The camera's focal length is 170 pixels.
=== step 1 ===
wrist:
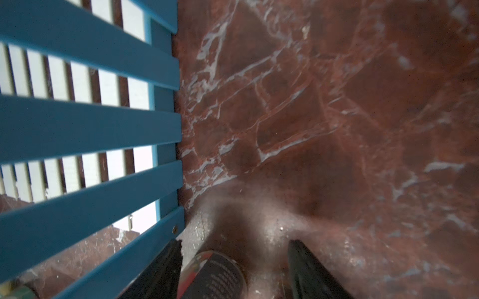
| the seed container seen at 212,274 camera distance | 4.5 in |
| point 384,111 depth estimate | 3.6 in |
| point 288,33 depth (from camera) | 4.0 in |
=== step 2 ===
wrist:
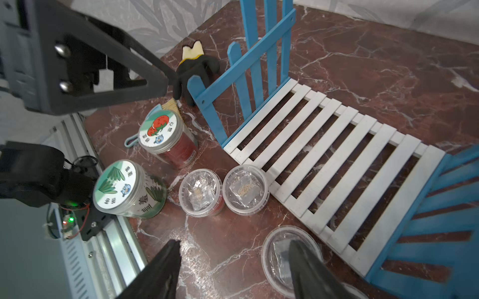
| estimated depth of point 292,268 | 3.7 in |
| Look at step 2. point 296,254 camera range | 3.5 in |
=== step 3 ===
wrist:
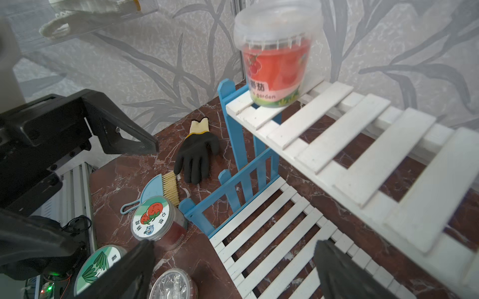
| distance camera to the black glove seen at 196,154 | 19.2 in |
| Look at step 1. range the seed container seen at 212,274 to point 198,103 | 4.4 in |
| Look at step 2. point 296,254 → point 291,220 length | 7.8 in |
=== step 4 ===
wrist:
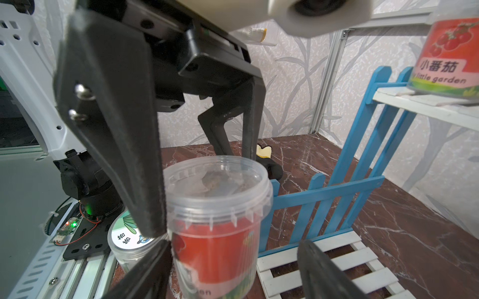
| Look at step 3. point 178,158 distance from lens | 19.1 in |
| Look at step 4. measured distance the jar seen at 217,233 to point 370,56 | 29.0 in |
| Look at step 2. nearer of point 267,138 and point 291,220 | point 291,220 |
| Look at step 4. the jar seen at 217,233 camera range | 3.0 in |
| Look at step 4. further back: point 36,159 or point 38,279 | point 36,159 |
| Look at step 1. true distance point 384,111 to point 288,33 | 2.7 in |
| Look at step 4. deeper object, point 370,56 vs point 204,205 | point 370,56 |
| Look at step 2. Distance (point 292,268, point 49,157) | 16.2 in |
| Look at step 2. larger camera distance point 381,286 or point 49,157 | point 49,157 |
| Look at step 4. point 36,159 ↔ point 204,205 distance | 28.2 in |
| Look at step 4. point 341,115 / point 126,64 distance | 30.9 in |
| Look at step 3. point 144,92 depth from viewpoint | 23.4 in |
